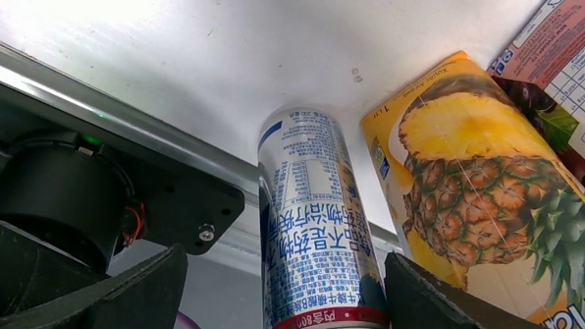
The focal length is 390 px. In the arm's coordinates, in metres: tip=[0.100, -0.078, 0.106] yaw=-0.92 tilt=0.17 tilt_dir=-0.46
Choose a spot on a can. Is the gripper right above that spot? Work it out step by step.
Can: pixel (324, 301)
Going straight down, the gripper lands at: (284, 257)
Gap right in the picture ~ 0.011 m
Gap up in the picture ~ 0.000 m
Picture right, in the arm's axes = (cos(yaw), sin(yaw)) = (cos(-0.92), sin(-0.92)) = (0.606, -0.796)
Picture up, in the arm's axes = (-sin(yaw), cos(yaw)) = (0.796, 0.606)
Move = gap right * picture right + gap up * picture up = 0.011 * (0.606, -0.796) + 0.000 * (0.796, 0.606) = (0.007, -0.009) m
Goal = tip + move = (0.100, -0.078) + (0.007, -0.009) = (0.107, -0.087) m
Length of the move = sqrt(0.007**2 + (-0.009)**2) = 0.011 m
Lined up (within 0.02 m)? 0.011 < 0.02, so yes
